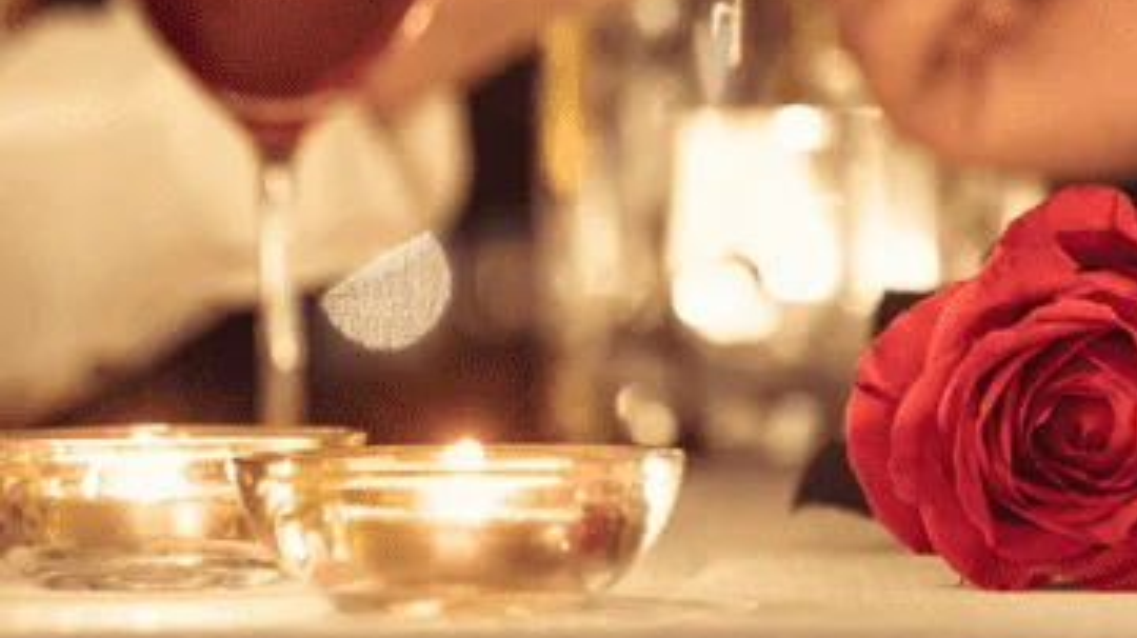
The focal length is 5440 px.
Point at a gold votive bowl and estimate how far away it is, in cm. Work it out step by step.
Pixel: (462, 522)
Edge pixels: (257, 522), (667, 519)
Size in the image = sqrt((667 - 257)**2 + (522 - 519)**2) = 410 px
Real size ~ 7.9 cm
Distance from the camera = focal length * real size / size in the image = 5440 * 7.9 / 410 = 104.8 cm
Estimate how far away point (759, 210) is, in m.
1.526
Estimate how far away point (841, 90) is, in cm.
157.5
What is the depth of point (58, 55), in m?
1.939
